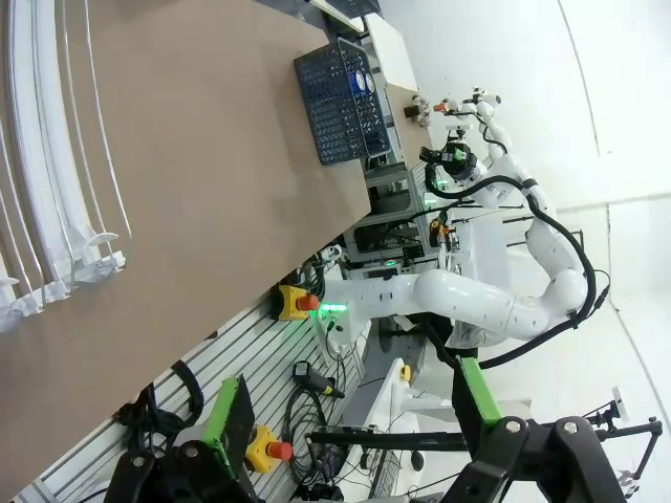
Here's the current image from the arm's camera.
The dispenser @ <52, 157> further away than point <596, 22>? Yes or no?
no
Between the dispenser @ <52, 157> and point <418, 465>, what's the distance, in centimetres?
around 152.4 cm
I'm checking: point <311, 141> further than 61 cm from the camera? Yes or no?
yes
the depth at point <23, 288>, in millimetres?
around 276 mm
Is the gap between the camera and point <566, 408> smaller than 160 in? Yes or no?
yes
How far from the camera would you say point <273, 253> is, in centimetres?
around 68.6 cm
